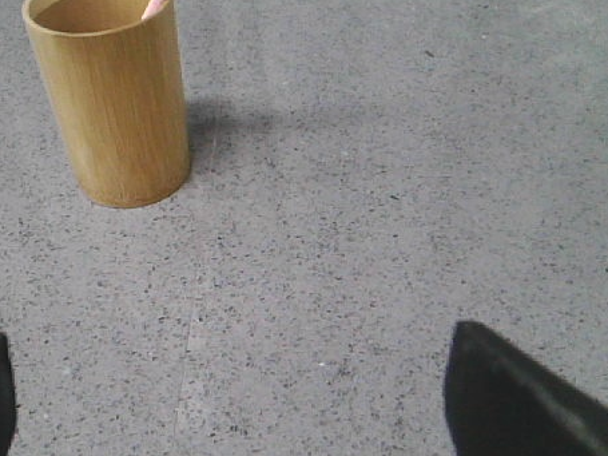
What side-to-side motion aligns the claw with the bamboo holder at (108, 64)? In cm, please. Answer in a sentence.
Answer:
Compared with the fingertips, the bamboo holder at (108, 64) sits off to the side by 6.8 centimeters left.
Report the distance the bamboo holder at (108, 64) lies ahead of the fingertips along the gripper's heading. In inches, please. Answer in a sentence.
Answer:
In the pointing direction, the distance still to close between the jaws and the bamboo holder at (108, 64) is 9.9 inches.
